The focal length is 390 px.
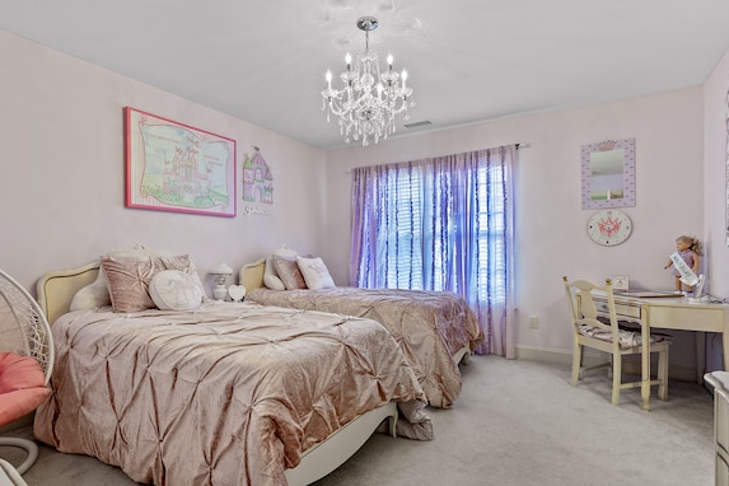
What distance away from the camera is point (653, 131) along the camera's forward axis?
136 inches

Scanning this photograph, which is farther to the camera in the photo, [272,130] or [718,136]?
[272,130]

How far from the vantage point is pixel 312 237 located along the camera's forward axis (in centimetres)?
499

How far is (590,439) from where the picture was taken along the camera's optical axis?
2280 millimetres

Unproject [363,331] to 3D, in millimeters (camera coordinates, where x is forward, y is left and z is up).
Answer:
(2107, 8, -475)

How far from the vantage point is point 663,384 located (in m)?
2.86

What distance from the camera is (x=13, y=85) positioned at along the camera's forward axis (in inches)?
95.7

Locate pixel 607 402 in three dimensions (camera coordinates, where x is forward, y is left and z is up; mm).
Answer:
(2812, -1732, -1140)

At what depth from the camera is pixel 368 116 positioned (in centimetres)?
257

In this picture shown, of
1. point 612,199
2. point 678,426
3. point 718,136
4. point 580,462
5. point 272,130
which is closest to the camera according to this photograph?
point 580,462

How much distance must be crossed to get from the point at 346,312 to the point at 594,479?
1.86m

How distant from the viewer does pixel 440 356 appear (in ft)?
9.11

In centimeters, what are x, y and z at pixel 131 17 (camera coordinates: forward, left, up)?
(224, 132, 128)

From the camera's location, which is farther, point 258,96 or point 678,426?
point 258,96

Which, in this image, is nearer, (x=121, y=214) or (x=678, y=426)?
(x=678, y=426)

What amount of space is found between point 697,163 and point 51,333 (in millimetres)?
4763

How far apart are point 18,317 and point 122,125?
60.4 inches

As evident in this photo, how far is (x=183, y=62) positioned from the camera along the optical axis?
2801 millimetres

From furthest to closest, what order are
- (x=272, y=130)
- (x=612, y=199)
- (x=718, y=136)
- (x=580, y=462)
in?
(x=272, y=130), (x=612, y=199), (x=718, y=136), (x=580, y=462)

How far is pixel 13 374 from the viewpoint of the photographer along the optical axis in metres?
1.91

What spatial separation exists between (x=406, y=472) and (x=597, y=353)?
8.52 feet

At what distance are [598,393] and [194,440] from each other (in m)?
2.86

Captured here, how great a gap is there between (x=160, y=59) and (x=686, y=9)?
325cm
